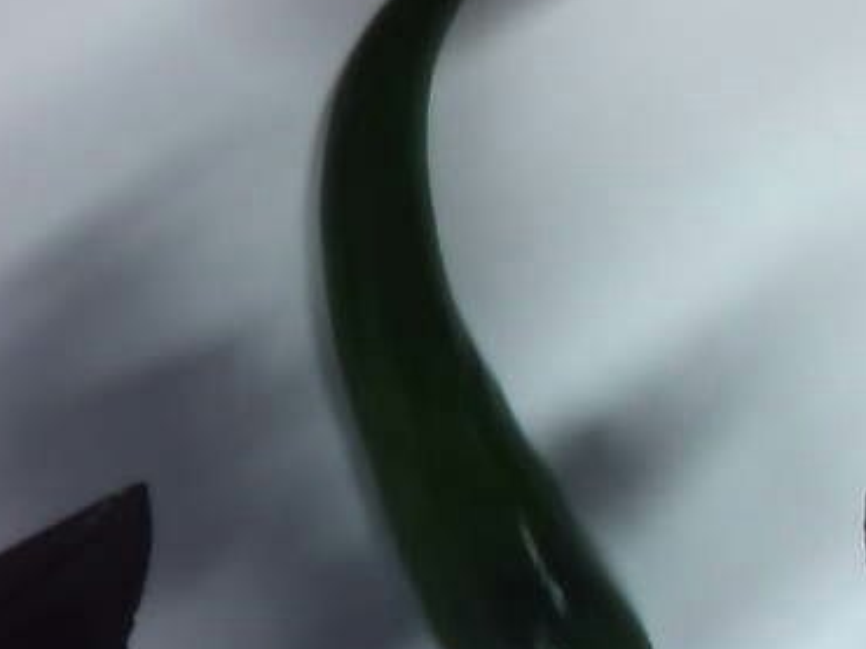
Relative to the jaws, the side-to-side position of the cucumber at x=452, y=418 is 0.4 in to the left.
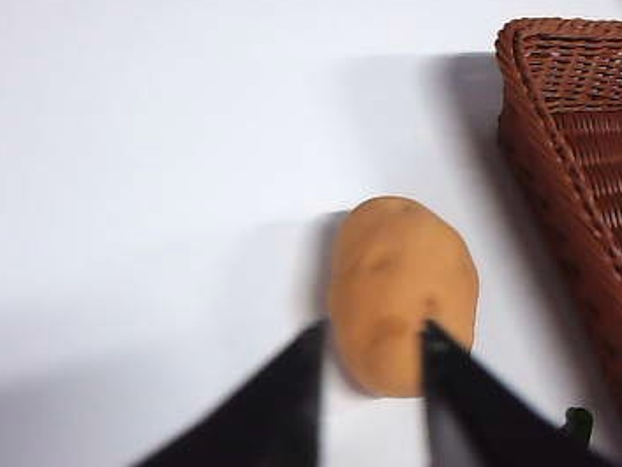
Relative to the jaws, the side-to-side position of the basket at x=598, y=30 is 4.9 in to the right.
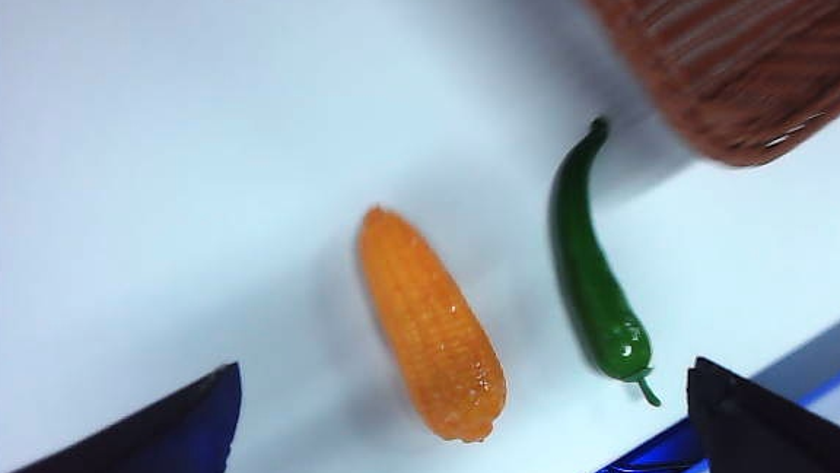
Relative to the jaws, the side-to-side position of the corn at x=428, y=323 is 0.8 in to the left.
